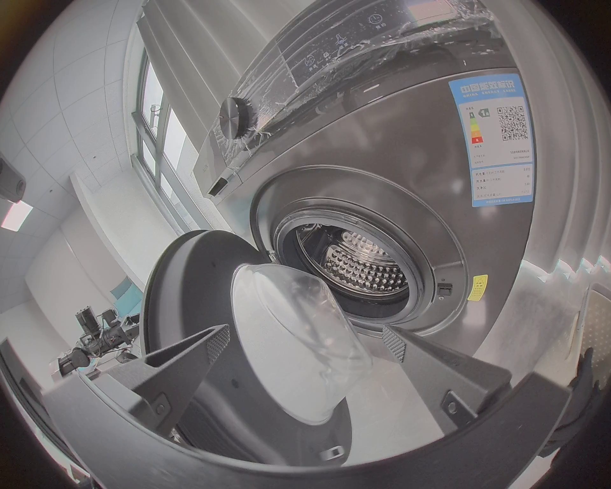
(1) Which sits in front relative to the camera, pixel (264, 217) or pixel (425, 136)?
Solution: Pixel (425, 136).
(2) depth from camera for pixel (366, 200)
Round it.
Solution: About 18 cm.
(3) I'm wondering how far pixel (264, 217) is from pixel (366, 200). Round it.
Solution: About 21 cm.
(4) What distance is pixel (326, 110) from the camera at? Round it.
Solution: About 13 cm.
(5) Assess if pixel (277, 213) is at a larger distance from the camera than pixel (311, 169). True or false?
Solution: True.
